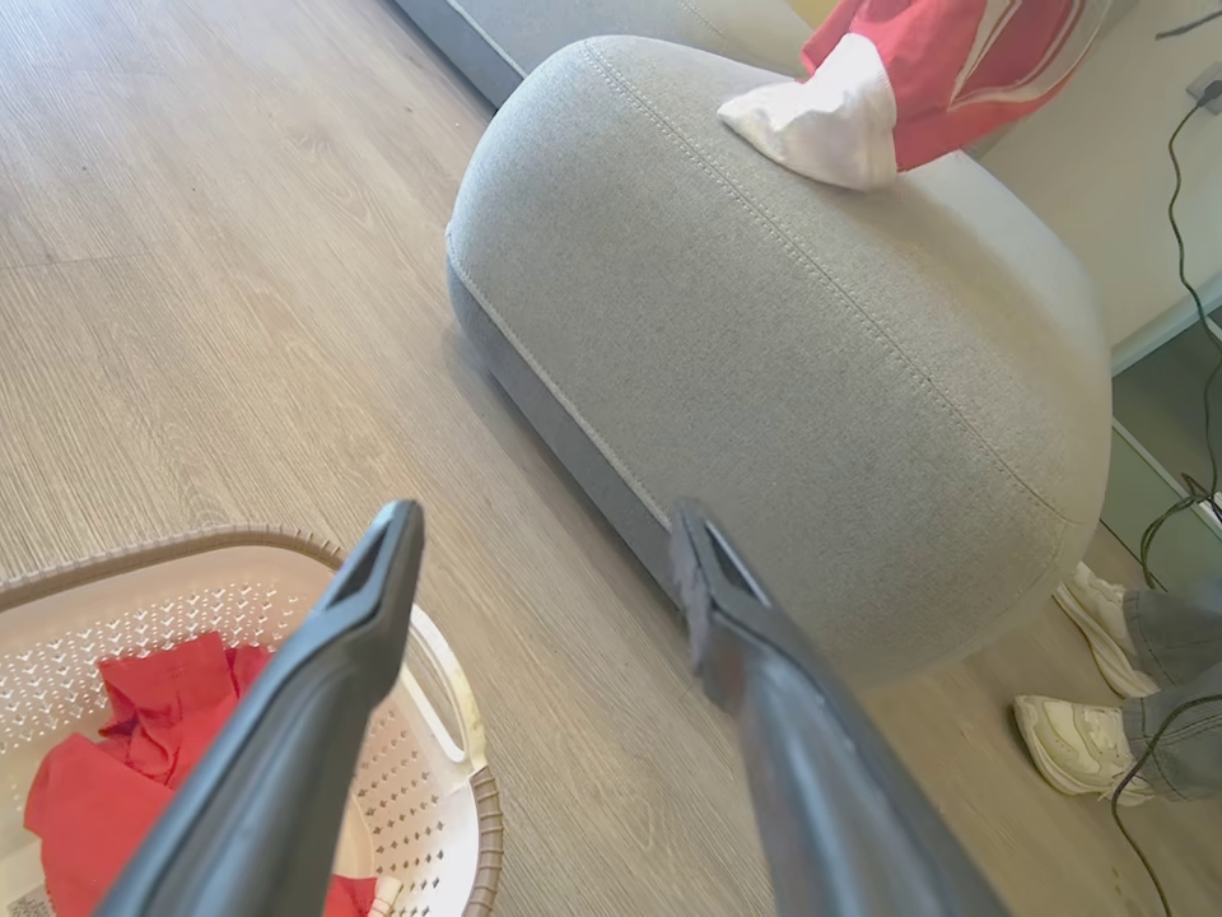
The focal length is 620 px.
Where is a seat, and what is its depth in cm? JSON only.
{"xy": [773, 317], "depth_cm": 43.4}
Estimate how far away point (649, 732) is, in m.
0.546
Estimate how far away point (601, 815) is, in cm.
48.1
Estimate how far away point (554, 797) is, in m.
0.472
